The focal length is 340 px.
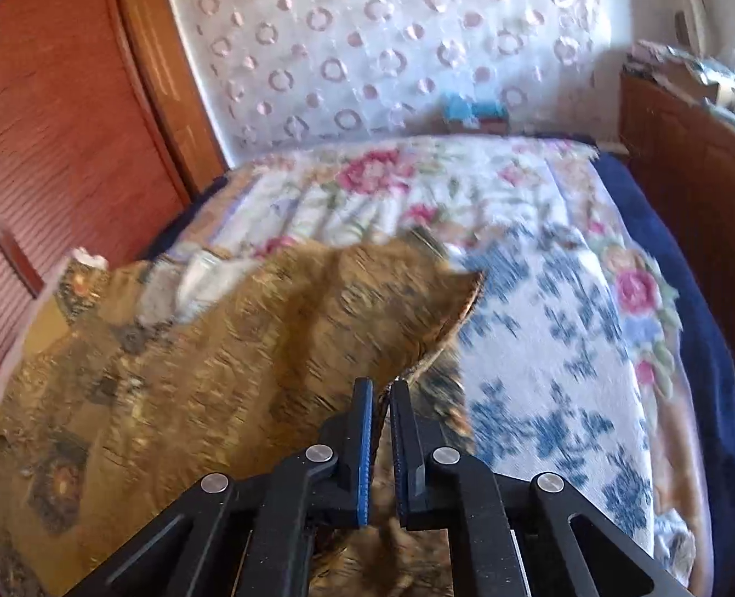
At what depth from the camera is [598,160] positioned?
2.809 feet

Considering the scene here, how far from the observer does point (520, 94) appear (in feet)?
4.593

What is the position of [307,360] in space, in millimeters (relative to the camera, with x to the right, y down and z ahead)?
(-35, 36, 193)

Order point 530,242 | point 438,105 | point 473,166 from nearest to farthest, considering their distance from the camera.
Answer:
point 530,242 < point 473,166 < point 438,105

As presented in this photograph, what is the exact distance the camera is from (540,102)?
4.562 feet

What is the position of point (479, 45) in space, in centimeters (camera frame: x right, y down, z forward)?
(55.9, -129.4, 129.3)

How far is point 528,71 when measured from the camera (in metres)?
1.299

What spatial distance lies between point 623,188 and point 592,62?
3.575 ft

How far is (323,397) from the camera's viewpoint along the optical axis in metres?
0.172

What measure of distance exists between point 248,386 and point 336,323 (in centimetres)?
6.7

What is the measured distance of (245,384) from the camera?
19.2 centimetres

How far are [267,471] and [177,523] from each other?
106 mm

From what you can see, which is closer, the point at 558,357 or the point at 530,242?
the point at 558,357

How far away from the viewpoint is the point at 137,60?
0.767 m

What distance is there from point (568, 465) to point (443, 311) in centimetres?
10.6

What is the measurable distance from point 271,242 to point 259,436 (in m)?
0.728

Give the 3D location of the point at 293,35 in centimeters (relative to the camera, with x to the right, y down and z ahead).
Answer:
(-41.9, -144.0, 140.0)

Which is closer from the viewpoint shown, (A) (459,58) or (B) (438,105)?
(A) (459,58)

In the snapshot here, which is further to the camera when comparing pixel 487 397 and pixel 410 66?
pixel 410 66

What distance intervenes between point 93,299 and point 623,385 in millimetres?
520

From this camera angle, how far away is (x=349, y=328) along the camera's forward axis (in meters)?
0.198

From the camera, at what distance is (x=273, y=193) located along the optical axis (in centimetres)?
104.6

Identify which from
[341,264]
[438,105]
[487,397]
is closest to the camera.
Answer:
[487,397]
